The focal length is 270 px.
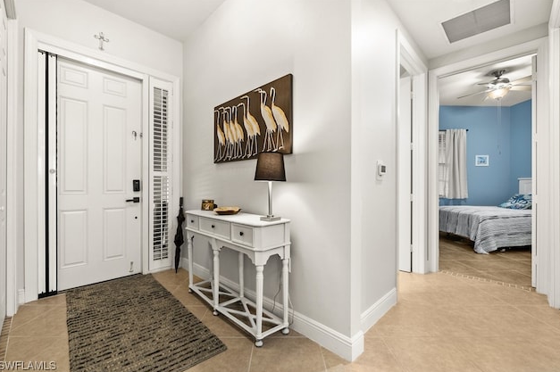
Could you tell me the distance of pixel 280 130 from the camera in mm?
2024

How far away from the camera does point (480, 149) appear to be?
6.00 meters

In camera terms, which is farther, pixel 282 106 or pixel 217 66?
pixel 217 66

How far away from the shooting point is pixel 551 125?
2.35m

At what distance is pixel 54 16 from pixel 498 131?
7.78 m

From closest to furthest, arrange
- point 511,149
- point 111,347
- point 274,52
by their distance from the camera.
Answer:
point 111,347 → point 274,52 → point 511,149

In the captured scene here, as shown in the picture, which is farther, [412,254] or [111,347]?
[412,254]

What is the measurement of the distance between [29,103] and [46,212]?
3.26ft

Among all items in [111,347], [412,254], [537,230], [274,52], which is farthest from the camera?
[412,254]

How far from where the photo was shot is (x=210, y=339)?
179 cm

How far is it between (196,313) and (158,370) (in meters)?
0.66

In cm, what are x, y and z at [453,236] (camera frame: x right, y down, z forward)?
(343, 101, 527)

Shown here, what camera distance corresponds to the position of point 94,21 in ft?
9.16

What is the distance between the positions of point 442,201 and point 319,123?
18.5ft

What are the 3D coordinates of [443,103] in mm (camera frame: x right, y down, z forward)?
(3532, -1795, 5763)

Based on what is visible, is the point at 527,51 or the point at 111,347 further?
the point at 527,51

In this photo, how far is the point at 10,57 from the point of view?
2193mm

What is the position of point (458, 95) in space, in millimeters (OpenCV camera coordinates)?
(3489, -1762, 5208)

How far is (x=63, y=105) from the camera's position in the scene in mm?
2614

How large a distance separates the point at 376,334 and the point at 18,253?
3.01 meters

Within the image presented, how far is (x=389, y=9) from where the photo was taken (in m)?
2.33

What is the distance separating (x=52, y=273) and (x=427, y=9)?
4.24 m

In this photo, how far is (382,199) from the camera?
87.5 inches
